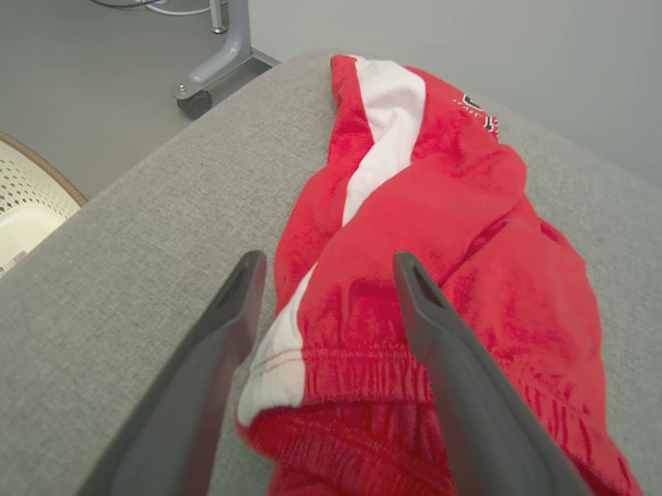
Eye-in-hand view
If you measured from the camera, would the spot at pixel column 554, row 118 or the spot at pixel column 446, row 146 be closer?
Answer: spot at pixel column 446, row 146
By what amount is the spot at pixel column 652, row 156 deeper than the spot at pixel column 205, row 264, in inches? Round it. Just the number.
Answer: 10
Less than 10 inches between the lens and the spot at pixel column 13, row 301?
Answer: Yes.
